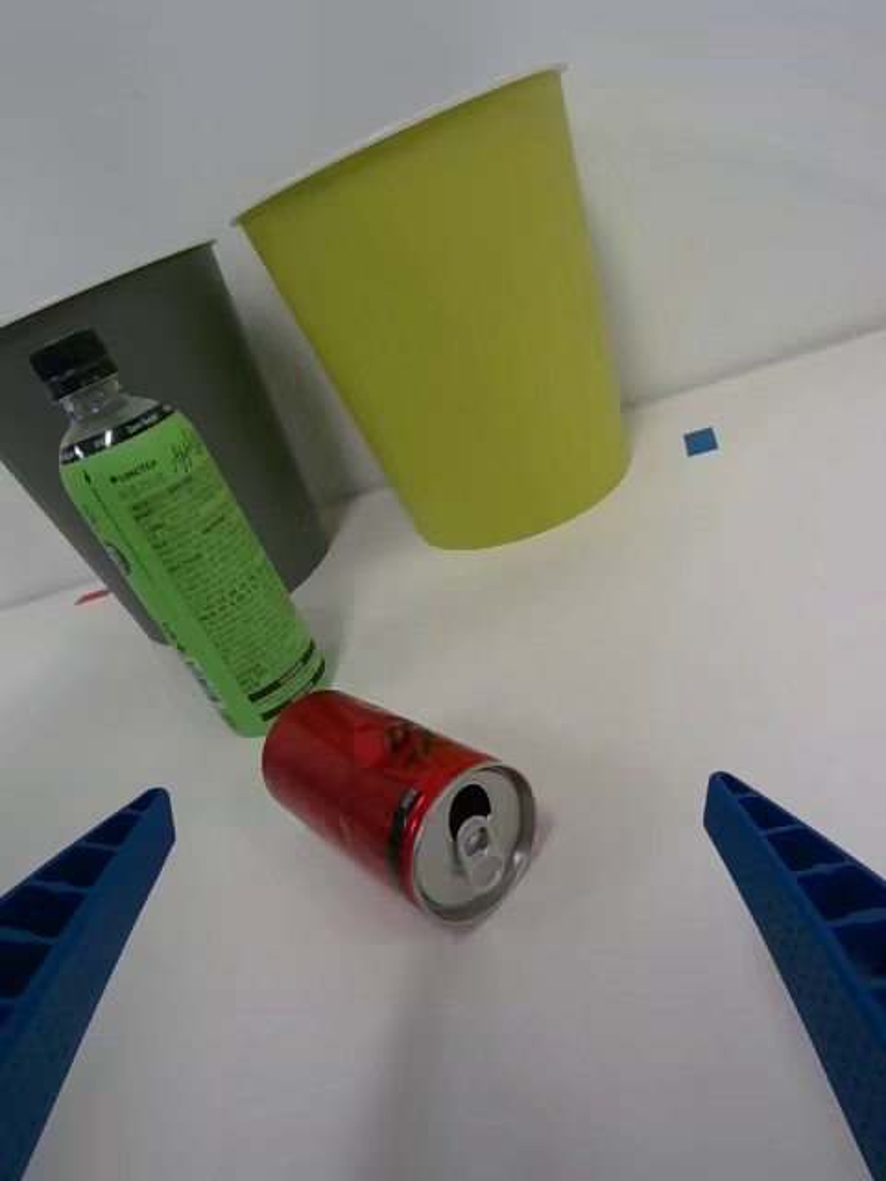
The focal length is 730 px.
**Question:** Report the point-to-point distance between the gray bin at (218, 369) and the green-wrapped plastic bottle at (176, 545).
A) 32 centimetres
B) 18 centimetres
**Answer:** B

**Question:** Is the red can's width under 8 centimetres?
A) Yes
B) No
**Answer:** A

**Question:** depth of the red can
A) 23 centimetres
B) 39 centimetres
**Answer:** A

**Question:** Tell me the distance from the viewpoint to the light green bin at (464, 318).
A) 8 centimetres
B) 38 centimetres
C) 13 centimetres
D) 23 centimetres
**Answer:** B

**Question:** I want to know how far the green-wrapped plastic bottle is from the camera.
A) 33 centimetres
B) 15 centimetres
**Answer:** A

**Question:** For this image, determine the depth of the gray bin at (218, 369).
A) 10 centimetres
B) 46 centimetres
C) 22 centimetres
**Answer:** B

**Question:** Guess the length of the red can.
A) 22 centimetres
B) 44 centimetres
C) 11 centimetres
**Answer:** C

